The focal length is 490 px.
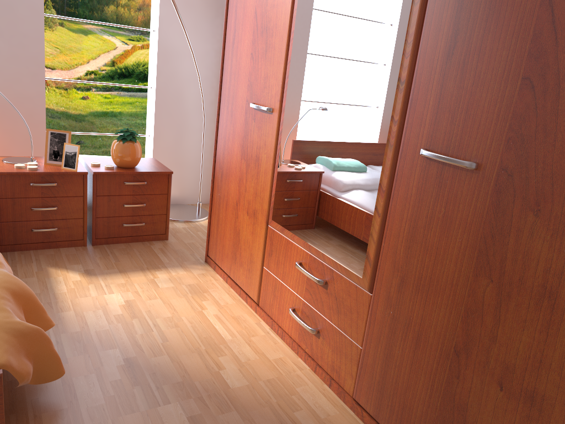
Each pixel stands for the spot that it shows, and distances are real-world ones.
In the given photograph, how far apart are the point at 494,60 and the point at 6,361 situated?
139cm

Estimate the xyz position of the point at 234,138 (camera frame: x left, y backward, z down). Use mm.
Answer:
(227, -2330, -348)

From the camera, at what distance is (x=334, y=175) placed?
5.47ft

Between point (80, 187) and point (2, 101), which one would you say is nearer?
point (80, 187)

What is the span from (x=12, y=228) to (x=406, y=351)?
6.82 ft

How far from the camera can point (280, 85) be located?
1956mm

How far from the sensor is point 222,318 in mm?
2139

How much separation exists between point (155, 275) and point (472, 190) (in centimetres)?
173

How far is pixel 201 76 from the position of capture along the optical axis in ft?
11.4

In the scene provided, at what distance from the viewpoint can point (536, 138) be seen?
106 centimetres

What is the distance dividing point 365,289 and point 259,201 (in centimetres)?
74

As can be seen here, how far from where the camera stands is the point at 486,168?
1167 mm

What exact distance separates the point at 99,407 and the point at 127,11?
4.28 metres

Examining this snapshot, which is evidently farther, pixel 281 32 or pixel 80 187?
pixel 80 187

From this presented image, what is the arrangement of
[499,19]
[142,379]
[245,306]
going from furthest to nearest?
[245,306], [142,379], [499,19]

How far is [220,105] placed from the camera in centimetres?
245

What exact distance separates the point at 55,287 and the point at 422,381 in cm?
167

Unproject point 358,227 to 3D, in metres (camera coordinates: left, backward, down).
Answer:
(-0.24, -1.57, 0.05)

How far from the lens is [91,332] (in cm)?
192

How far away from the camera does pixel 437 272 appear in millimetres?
1308

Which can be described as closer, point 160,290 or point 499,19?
point 499,19

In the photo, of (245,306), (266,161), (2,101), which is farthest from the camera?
(2,101)

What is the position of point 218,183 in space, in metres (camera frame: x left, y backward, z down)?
(0.33, -2.51, -0.15)
